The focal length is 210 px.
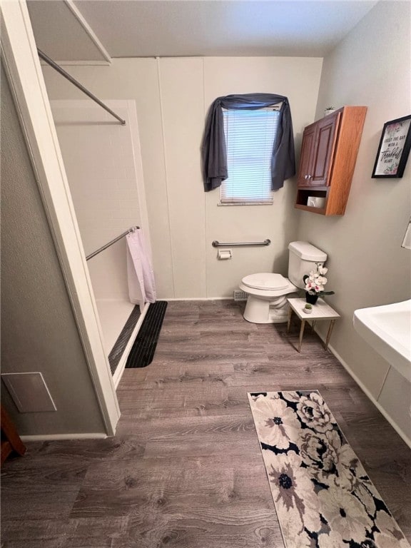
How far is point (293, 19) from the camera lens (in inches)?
56.6

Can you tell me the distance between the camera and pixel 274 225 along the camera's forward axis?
235 centimetres

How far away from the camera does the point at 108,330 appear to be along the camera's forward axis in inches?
79.7

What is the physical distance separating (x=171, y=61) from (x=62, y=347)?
94.2 inches

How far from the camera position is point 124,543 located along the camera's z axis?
2.75 feet

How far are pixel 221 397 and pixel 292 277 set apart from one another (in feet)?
4.22

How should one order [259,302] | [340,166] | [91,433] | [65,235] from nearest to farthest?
1. [65,235]
2. [91,433]
3. [340,166]
4. [259,302]

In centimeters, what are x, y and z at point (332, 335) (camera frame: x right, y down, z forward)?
(107, 51, 178)

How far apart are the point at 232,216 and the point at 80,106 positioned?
179 cm

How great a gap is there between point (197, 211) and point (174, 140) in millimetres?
706

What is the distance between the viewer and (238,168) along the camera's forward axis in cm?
215

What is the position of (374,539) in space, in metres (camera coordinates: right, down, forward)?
(0.67, 1.05, 0.84)

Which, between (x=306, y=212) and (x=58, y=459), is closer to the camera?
(x=58, y=459)

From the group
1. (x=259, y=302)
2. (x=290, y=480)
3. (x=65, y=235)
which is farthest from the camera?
(x=259, y=302)

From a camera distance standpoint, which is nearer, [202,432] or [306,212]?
[202,432]

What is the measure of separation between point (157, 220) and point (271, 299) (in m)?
1.47

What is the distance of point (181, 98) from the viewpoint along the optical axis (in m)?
1.95

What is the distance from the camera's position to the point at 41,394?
42.5 inches

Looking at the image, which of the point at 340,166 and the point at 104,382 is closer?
the point at 104,382

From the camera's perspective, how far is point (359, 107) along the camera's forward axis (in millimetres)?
1376

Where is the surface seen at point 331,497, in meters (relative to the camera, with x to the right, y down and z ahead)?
(0.57, 1.01, 0.95)

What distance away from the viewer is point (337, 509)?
917mm

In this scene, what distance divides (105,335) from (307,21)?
287cm
